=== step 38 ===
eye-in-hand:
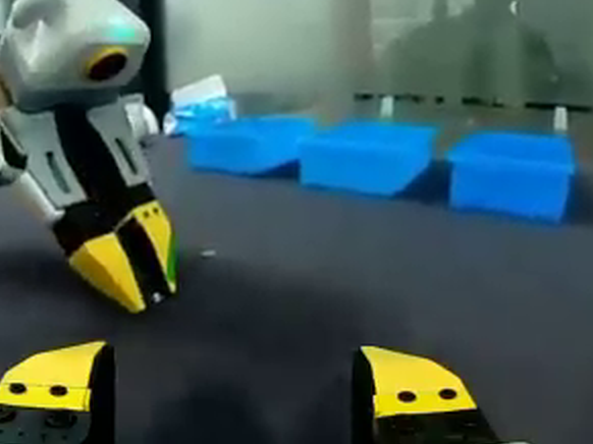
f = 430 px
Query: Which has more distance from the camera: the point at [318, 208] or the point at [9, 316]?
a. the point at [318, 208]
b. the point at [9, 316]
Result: a. the point at [318, 208]
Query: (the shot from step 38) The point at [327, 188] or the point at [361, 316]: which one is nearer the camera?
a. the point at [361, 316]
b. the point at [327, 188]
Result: a. the point at [361, 316]
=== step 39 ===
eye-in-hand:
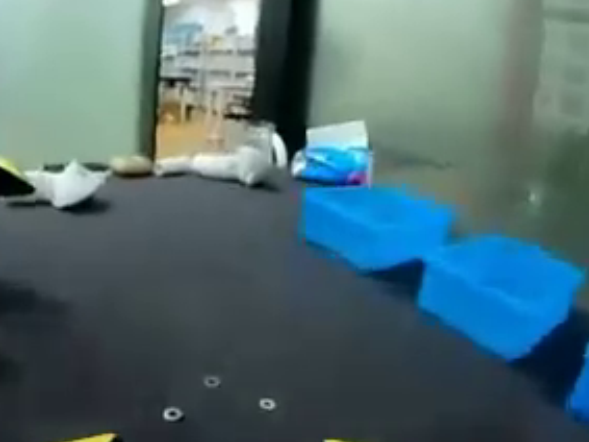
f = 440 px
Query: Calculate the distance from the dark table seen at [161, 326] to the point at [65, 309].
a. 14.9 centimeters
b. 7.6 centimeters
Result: b. 7.6 centimeters
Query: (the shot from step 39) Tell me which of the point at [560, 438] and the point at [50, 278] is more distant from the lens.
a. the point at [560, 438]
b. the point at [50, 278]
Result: b. the point at [50, 278]
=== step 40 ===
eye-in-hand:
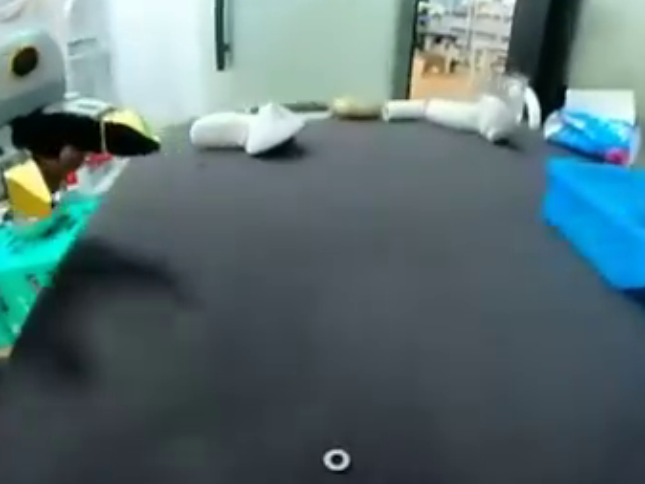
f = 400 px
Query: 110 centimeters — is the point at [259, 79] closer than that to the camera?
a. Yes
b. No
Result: b. No
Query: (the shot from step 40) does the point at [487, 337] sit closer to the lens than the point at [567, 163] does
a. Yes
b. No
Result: a. Yes
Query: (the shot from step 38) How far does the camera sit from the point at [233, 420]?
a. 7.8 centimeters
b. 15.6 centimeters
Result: b. 15.6 centimeters
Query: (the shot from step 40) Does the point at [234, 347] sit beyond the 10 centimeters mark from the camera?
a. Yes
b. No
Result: a. Yes
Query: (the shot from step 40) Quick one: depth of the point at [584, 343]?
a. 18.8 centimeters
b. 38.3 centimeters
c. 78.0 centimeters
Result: a. 18.8 centimeters
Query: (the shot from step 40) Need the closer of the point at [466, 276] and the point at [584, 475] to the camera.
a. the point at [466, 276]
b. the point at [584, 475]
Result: b. the point at [584, 475]
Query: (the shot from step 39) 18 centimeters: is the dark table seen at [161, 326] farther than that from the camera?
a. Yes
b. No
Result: a. Yes
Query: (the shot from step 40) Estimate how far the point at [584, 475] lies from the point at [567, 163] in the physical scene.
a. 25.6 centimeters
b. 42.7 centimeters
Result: a. 25.6 centimeters
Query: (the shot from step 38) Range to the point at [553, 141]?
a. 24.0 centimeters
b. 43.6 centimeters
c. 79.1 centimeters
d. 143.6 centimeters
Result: b. 43.6 centimeters
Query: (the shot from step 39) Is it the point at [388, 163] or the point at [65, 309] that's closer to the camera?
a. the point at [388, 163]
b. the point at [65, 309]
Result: b. the point at [65, 309]
